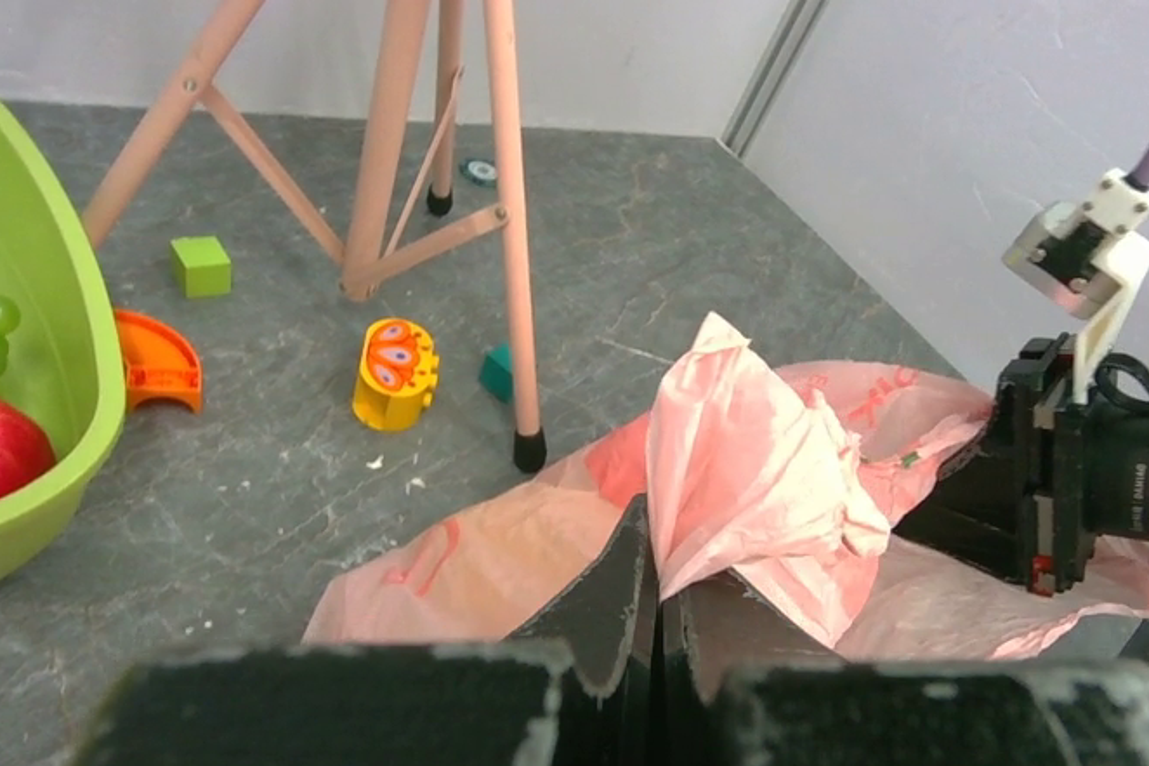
In a left-to-right scan of the image, is the thin translucent pink plastic bag at (766, 452) met after or before the midpoint?
Answer:
After
Suppose a half-photo thumbnail must include the part of the thin translucent pink plastic bag at (766, 452). Which half, right or left, should it show?
Answer:
Right
Would the green cube at (203, 264) have to move leftward in the picture to reach its centre?
Answer:
No
